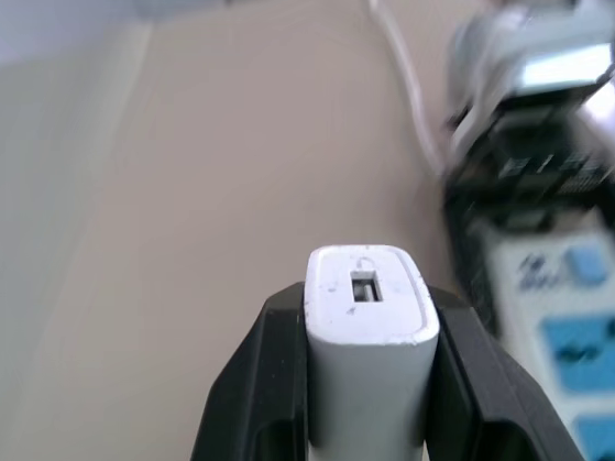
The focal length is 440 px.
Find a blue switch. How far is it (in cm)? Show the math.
Position in the image: (584, 258)
Endpoints: (572, 271), (603, 258)
Apparent span = √((603 - 572)² + (271 - 258)²) = 34 px
Actual span ≈ 1.6 cm
Depth = focal length · actual span / apparent span = 440 · 1.6 / 34 = 20.7 cm
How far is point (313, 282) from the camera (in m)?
0.082
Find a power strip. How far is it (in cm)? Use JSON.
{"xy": [580, 324], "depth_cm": 19.0}
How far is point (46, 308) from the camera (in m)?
0.297
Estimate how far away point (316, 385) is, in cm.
7.3
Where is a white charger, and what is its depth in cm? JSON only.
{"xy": [372, 322], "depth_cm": 7.1}
